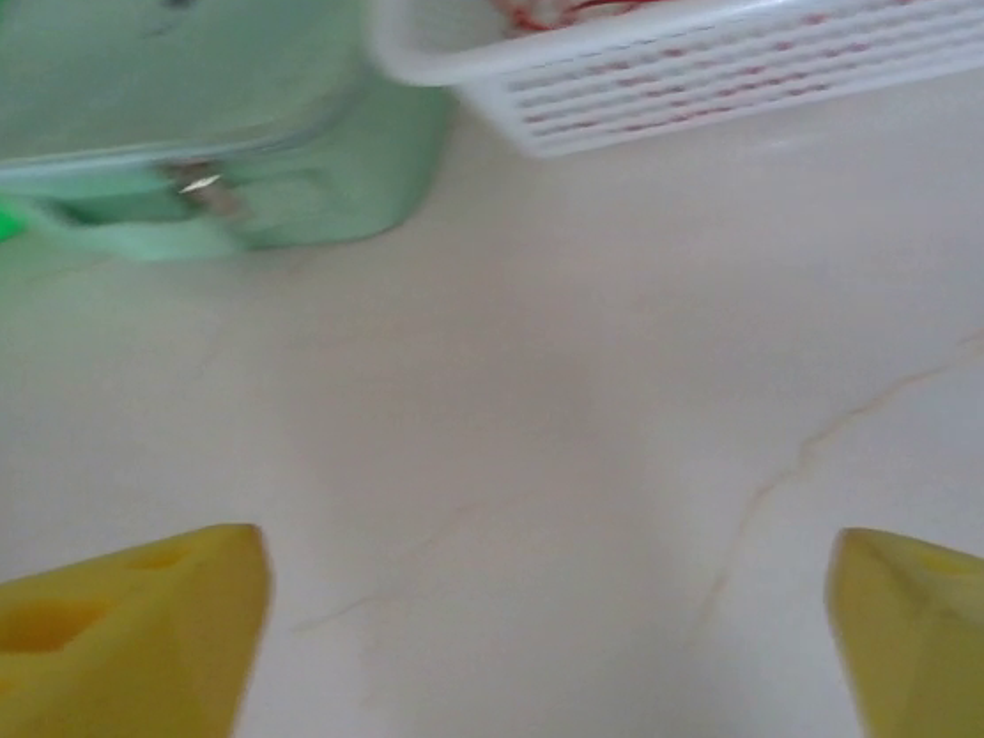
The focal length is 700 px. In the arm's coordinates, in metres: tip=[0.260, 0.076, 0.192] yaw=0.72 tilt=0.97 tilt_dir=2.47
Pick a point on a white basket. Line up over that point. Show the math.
White basket: at (857, 16)
Spot straight below the gripper: (670, 635)
Gap right in the picture ≈ 0.090 m
Gap up in the picture ≈ 0.200 m
Picture right, in the arm's axes = (cos(yaw), sin(yaw)) = (cos(0.72), sin(0.72)) = (0.752, 0.659)
Picture up, in the arm's axes = (-sin(yaw), cos(yaw)) = (-0.659, 0.752)
Move = gap right · picture right + gap up · picture up = 0.090 · (0.752, 0.659) + 0.200 · (-0.659, 0.752) = (-0.064, 0.210) m
Goal = tip + move = (0.260, 0.076) + (-0.064, 0.210) = (0.196, 0.286) m
Distance to move = √((-0.064)² + 0.210²) = 0.220 m
Lined up to begin with (within 0.02 m)? 0.220 ≥ 0.02, so no
